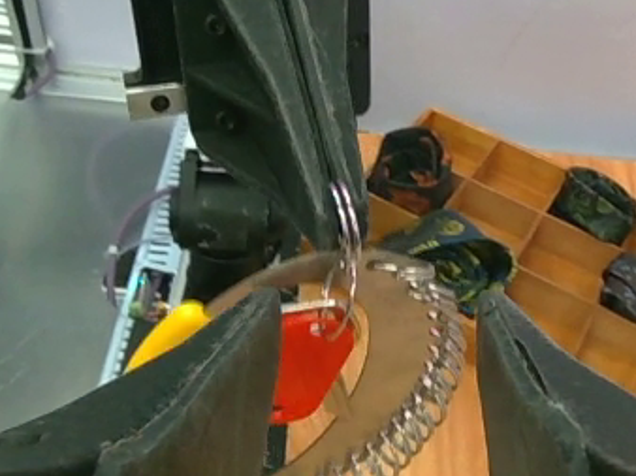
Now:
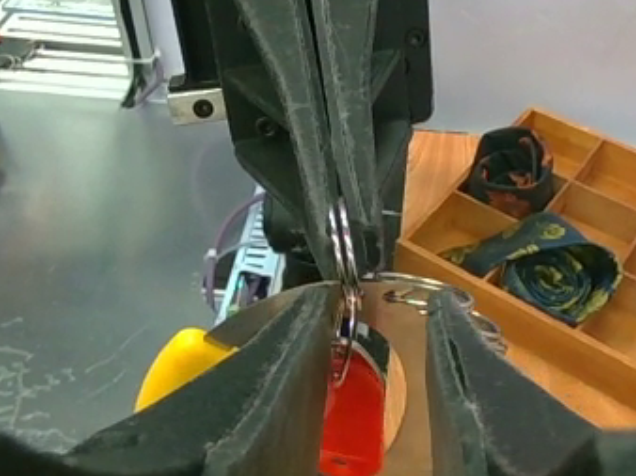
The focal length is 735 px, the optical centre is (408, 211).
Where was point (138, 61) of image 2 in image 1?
[29, 51]
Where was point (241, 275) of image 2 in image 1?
[143, 272]
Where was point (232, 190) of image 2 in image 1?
[132, 186]
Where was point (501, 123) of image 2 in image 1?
[402, 123]
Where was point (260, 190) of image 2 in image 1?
[168, 185]
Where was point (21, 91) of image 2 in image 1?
out of view
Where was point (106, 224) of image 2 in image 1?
out of view
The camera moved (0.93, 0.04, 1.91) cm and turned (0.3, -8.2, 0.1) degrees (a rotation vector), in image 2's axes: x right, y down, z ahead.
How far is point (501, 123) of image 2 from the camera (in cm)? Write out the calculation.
Same point in image 1: (402, 123)
Lens distortion: small
Corrected for the turn = (402, 123) rotated by (-0.3, 8.2, -0.1) degrees = (508, 126)
Parallax in x = 508 - 501 = 7 px, too small to triangulate
Depth by eye ≈ 89.8 cm
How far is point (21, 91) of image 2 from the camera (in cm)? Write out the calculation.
Same point in image 1: out of view, so can't triangulate
Depth by eye ≈ 84.0 cm
